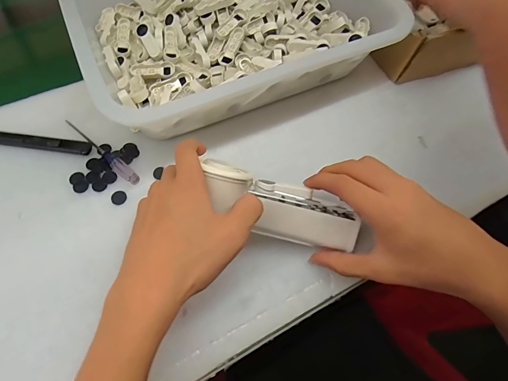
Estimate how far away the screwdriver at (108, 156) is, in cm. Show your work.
Edges: (67, 120), (132, 184)
True span across the line of sight ≈ 9.8 cm
Apparent span = √((132 − 67)² + (184 − 120)²) = 91 px
Focal length ≈ 340 px
Depth = focal length × true span / apparent span = 340 × 9.8 / 91 = 36.6 cm
